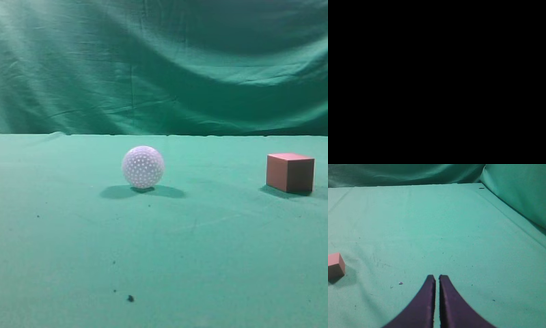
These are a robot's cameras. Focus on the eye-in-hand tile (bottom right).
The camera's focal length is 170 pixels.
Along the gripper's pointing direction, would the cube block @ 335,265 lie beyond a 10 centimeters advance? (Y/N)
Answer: Y
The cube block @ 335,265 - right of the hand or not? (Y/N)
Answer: N
